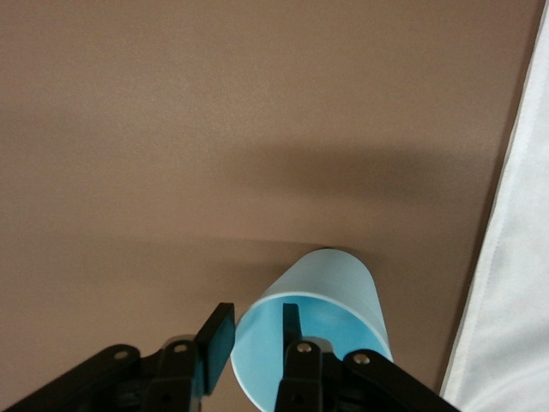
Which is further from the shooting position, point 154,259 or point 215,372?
point 154,259

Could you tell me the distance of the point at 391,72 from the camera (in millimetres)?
204

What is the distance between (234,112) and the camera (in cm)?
21.3

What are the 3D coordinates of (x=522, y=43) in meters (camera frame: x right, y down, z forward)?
(0.147, -0.100, 0.198)

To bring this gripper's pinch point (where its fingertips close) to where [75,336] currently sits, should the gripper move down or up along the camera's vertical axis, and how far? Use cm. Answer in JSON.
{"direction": "down", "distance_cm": 3.3}

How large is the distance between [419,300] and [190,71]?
217 mm

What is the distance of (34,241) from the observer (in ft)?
0.769

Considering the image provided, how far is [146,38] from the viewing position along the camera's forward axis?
0.677 ft

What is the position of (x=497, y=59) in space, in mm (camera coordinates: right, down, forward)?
(134, -91, 200)

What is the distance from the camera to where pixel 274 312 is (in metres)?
0.193

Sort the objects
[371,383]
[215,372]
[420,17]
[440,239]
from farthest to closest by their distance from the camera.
[440,239]
[420,17]
[215,372]
[371,383]

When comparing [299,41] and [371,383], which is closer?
[371,383]

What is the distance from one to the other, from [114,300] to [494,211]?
270mm

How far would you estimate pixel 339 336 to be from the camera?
0.209 meters

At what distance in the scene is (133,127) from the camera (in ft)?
0.712

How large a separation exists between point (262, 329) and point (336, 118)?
0.134m

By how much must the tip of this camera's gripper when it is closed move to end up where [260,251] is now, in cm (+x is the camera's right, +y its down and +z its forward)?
(-0.1, -3.3, 6.5)

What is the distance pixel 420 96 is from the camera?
0.206 metres

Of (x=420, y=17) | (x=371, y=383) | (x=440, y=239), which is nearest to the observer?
(x=371, y=383)

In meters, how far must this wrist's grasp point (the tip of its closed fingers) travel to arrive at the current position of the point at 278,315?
0.035

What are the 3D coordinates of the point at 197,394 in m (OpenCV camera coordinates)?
(-0.022, 0.052, 0.093)

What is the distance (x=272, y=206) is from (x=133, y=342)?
5.78 inches

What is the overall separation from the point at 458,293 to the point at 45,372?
31.3 cm

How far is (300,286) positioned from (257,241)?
0.085m

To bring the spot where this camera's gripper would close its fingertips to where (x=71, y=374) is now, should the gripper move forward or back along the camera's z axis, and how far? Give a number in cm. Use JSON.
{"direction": "back", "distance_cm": 6.2}

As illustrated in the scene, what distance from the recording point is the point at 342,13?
0.199 meters

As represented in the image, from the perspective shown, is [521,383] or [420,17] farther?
[521,383]
